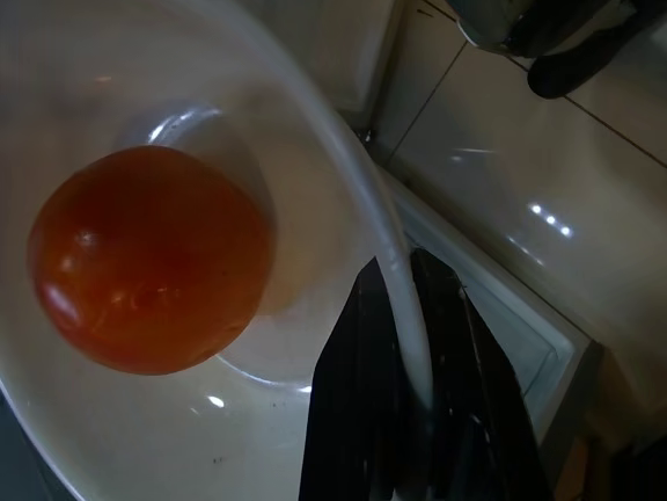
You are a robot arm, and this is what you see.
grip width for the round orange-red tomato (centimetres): 5.5
